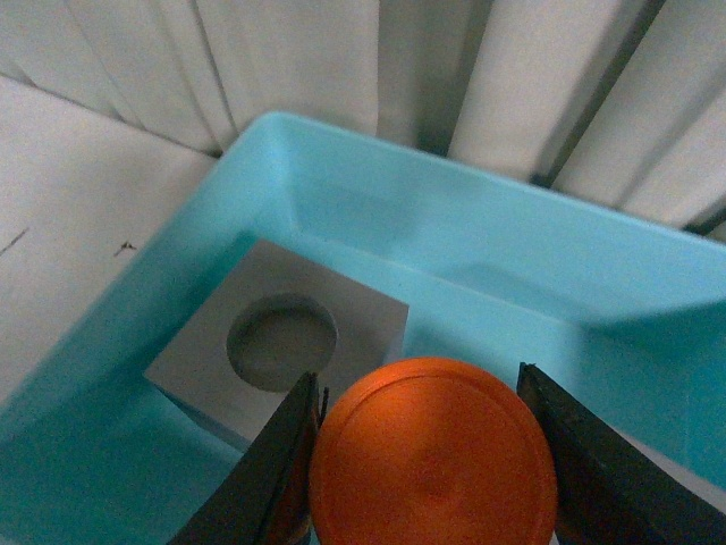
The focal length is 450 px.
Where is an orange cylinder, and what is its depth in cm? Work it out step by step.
Location: (433, 460)
Endpoints: (313, 451), (549, 451)
Size in pixels = 549 − 313 = 236 px
Real size ≈ 4.1 cm
Depth = focal length × real size / size in pixels = 450 × 4.1 / 236 = 7.8 cm
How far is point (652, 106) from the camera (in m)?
0.191
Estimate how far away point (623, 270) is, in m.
0.257
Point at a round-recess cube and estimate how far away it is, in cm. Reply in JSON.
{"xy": [278, 345], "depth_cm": 21.6}
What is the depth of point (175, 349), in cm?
20.6
